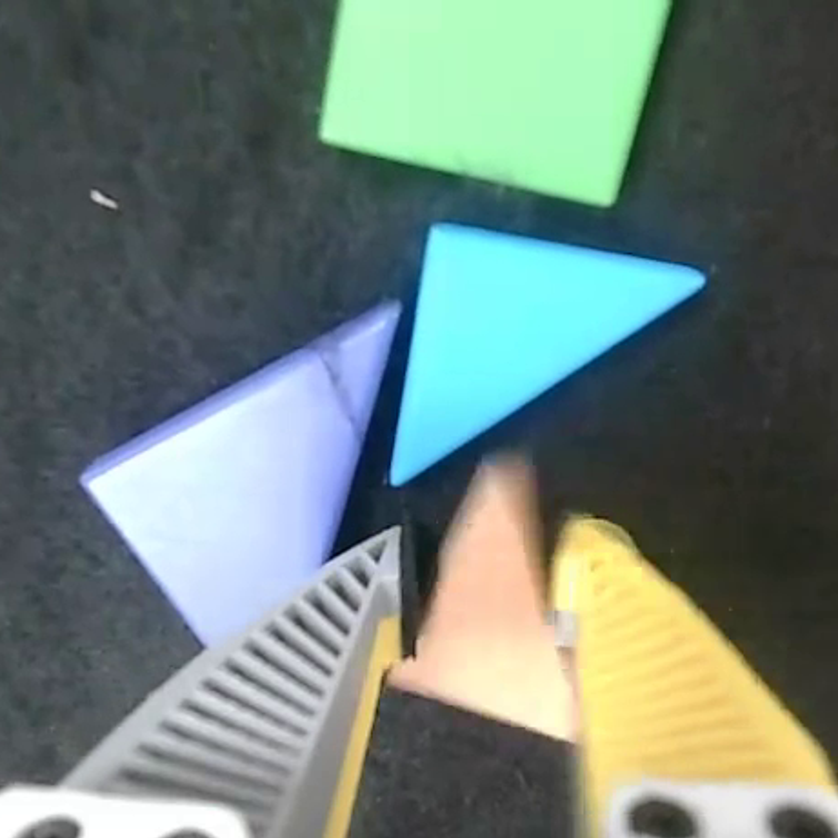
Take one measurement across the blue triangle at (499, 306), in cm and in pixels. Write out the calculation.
Real span ≈ 2.3 cm
Opposite edges: (447, 226), (552, 386)
Apparent span = √((552 − 447)² + (386 − 226)²) = 191 px
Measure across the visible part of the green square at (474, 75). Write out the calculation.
Real span ≈ 3.4 cm
Opposite edges: (334, 52), (640, 104)
Apparent span = √((640 − 334)² + (104 − 52)²) = 310 px
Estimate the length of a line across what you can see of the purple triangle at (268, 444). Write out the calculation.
Real span ≈ 2.5 cm
Opposite edges: (236, 385), (328, 554)
Apparent span = √((328 − 236)² + (554 − 385)²) = 192 px
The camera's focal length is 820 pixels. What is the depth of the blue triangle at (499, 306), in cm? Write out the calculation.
Depth = focal length × real span / apparent span = 820 × 2.3 / 191 = 9.9 cm
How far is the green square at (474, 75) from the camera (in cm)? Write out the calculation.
Depth = focal length × real span / apparent span = 820 × 3.4 / 310 = 9.0 cm
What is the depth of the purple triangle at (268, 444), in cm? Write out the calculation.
Depth = focal length × real span / apparent span = 820 × 2.5 / 192 = 10.7 cm
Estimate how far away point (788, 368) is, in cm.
11.1
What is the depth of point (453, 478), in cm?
11.5
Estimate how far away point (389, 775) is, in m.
0.131
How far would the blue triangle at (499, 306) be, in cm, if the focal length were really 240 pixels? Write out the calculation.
Depth = focal length × real span / apparent span = 240 × 2.3 / 191 = 2.9 cm
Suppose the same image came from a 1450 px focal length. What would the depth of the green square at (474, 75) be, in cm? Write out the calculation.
Depth = focal length × real span / apparent span = 1450 × 3.4 / 310 = 15.9 cm
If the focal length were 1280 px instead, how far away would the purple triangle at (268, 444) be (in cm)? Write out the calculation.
Depth = focal length × real span / apparent span = 1280 × 2.5 / 192 = 16.7 cm
